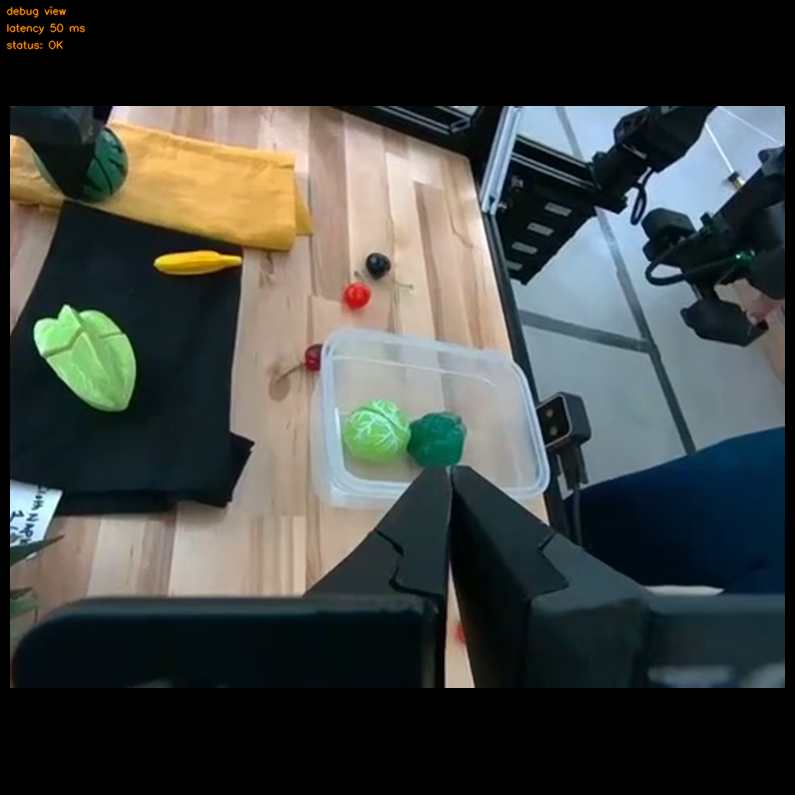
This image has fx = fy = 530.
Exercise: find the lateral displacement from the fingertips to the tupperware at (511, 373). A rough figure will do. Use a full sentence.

The left-right offset of the tupperware at (511, 373) with respect to the end effector is 3 inches to the right.

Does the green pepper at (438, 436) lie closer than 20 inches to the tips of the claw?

Yes.

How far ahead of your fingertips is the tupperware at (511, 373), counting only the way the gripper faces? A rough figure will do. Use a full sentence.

The along-axis distance from the fingertips to the tupperware at (511, 373) works out to 12 inches.

